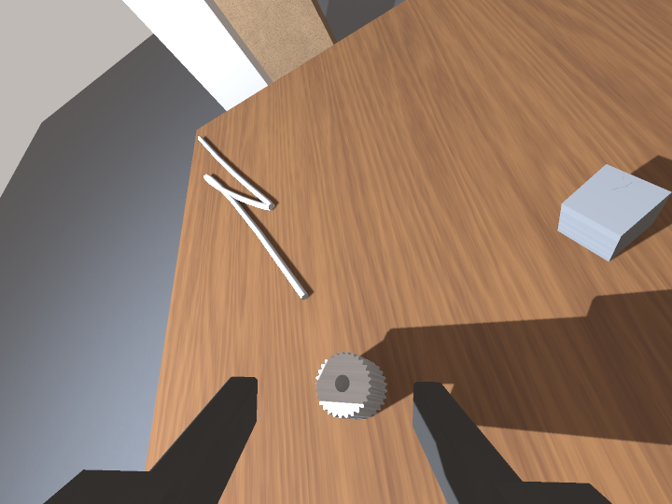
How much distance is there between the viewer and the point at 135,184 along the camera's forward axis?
2.318 m

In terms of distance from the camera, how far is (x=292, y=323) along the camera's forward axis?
22.2 centimetres

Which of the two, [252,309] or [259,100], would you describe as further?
[259,100]

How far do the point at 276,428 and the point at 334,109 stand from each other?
0.261m

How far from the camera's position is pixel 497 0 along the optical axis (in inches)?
10.45

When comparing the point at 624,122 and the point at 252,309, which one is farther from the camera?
the point at 252,309

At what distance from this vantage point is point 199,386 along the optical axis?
9.26 inches

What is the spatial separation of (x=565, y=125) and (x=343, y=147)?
0.153 metres

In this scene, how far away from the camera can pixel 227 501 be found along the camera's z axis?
189 mm

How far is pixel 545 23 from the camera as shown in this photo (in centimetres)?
23.3

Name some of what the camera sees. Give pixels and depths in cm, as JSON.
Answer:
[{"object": "gear", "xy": [359, 390], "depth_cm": 15.8}, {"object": "block", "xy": [610, 211], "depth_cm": 13.9}]

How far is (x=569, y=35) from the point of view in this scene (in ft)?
0.718

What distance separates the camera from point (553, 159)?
187mm

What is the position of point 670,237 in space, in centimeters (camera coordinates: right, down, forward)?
(15.0, -0.6, 14.7)

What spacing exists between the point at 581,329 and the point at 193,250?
0.295 m

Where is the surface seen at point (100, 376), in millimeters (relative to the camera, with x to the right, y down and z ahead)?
(-1123, 594, 1569)

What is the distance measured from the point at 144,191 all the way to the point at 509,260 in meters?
2.488
